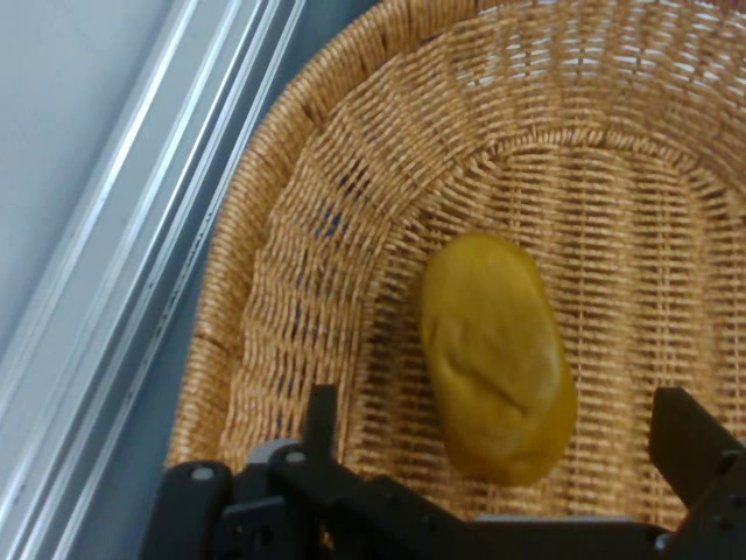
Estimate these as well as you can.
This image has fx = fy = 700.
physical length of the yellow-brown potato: 0.088 meters
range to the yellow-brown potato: 0.234 meters
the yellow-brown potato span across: 0.045 meters
